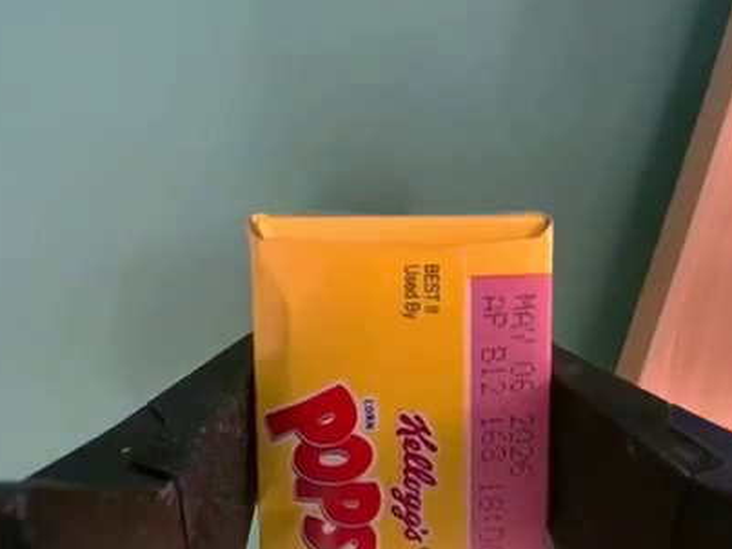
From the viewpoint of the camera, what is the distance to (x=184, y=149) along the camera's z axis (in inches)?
7.74

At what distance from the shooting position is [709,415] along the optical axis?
0.195 meters

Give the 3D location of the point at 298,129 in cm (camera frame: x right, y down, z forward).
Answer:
(-2.3, -4.9, 20.3)

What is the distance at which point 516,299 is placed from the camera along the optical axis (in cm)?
8.6

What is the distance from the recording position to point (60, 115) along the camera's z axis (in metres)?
0.187

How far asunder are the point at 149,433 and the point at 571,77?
202 millimetres

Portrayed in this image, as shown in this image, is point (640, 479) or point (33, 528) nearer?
point (33, 528)

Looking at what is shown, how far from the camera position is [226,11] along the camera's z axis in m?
0.192

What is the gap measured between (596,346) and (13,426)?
211 mm

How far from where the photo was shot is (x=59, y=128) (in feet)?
0.616

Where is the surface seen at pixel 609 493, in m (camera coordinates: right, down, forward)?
(0.030, 0.027, 0.074)

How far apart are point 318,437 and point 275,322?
18 mm

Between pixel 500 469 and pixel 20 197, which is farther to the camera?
pixel 20 197

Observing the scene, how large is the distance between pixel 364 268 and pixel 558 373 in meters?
0.032

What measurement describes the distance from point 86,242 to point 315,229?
14.0 centimetres

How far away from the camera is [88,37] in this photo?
0.608ft

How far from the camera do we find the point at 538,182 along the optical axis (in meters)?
0.222

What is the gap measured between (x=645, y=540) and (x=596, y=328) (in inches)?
6.80

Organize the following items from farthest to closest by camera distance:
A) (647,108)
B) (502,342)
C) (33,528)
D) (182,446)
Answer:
(647,108) → (502,342) → (182,446) → (33,528)

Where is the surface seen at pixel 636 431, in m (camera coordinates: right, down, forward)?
(0.031, 0.018, 0.070)

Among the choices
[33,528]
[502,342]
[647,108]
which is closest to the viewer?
[33,528]

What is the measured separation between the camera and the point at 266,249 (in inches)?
3.30
